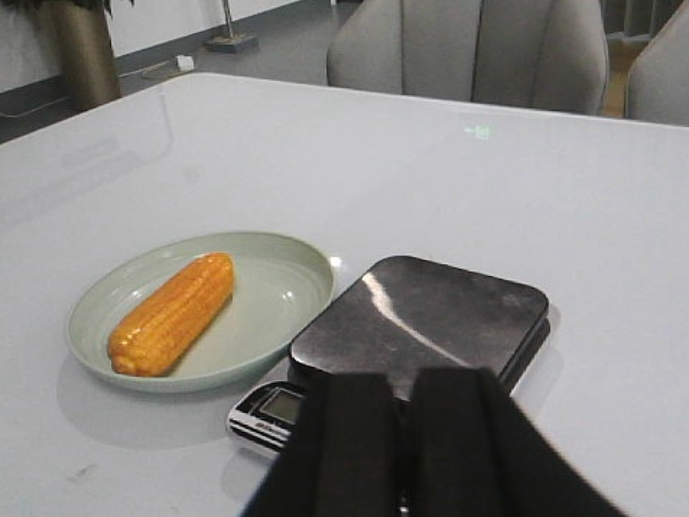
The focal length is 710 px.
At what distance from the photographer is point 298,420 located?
0.101 m

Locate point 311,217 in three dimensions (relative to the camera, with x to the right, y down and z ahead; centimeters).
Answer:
(-3.3, -4.1, 70.6)

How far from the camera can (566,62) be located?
1.077 m

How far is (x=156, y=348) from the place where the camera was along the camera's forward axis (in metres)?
0.486

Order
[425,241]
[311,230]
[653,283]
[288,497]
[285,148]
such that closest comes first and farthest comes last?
[288,497] < [653,283] < [425,241] < [311,230] < [285,148]

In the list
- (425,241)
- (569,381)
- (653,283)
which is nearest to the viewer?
(569,381)

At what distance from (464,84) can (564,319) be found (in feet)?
2.730

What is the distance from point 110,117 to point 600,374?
81.7 cm

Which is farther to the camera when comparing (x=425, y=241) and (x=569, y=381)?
(x=425, y=241)

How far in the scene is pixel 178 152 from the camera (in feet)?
2.939

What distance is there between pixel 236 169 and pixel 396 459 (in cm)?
76.2

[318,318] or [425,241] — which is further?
[425,241]

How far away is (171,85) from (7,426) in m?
0.786

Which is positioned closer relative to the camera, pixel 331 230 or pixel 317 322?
pixel 317 322

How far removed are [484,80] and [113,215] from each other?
0.743 m

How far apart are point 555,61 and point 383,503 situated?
3.688ft

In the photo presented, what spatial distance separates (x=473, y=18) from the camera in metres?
1.233

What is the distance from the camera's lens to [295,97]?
1053mm

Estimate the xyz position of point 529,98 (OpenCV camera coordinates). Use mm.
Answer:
(312, -269, 1177)

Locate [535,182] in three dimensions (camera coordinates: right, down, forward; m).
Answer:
(0.198, -0.078, 0.725)

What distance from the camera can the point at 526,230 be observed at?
64.0cm

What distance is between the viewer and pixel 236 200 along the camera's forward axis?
760 mm

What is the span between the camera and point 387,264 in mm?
536
